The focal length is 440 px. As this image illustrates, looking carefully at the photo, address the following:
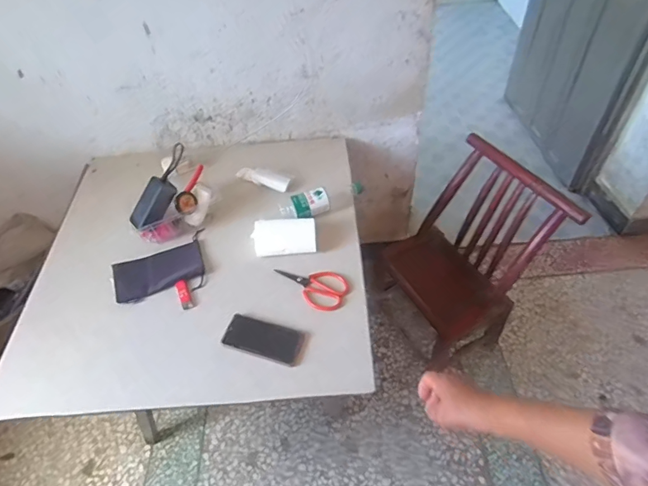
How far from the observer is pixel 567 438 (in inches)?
18.45

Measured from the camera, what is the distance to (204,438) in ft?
4.44

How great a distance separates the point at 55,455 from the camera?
1326 millimetres

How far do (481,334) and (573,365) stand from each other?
0.953 feet

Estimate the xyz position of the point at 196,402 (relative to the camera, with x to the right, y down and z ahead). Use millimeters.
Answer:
(-242, 303, 855)

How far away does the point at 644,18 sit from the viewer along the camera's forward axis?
1.31 m

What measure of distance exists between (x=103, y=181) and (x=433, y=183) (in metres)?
1.30

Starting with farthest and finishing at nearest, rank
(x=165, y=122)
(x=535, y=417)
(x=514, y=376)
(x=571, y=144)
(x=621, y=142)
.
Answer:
(x=571, y=144) → (x=621, y=142) → (x=514, y=376) → (x=165, y=122) → (x=535, y=417)

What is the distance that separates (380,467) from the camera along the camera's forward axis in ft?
4.22

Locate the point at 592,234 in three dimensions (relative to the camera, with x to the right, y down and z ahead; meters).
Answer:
(1.042, -0.033, 1.728)

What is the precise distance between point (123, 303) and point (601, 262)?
62.94 inches

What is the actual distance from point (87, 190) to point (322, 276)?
71.5 cm

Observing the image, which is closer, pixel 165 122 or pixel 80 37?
pixel 80 37

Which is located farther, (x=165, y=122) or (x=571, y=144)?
(x=571, y=144)

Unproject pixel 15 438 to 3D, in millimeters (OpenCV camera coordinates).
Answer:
(-919, 581, 1335)

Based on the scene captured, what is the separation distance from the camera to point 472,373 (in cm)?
141.4

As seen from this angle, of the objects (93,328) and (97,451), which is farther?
(97,451)

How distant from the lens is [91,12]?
3.382ft

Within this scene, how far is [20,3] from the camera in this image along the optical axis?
1.01 metres

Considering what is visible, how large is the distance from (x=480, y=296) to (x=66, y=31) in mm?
1298

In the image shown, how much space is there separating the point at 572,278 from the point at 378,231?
0.72m

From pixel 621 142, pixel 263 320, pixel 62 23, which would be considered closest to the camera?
pixel 263 320

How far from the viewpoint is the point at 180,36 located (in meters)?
1.08
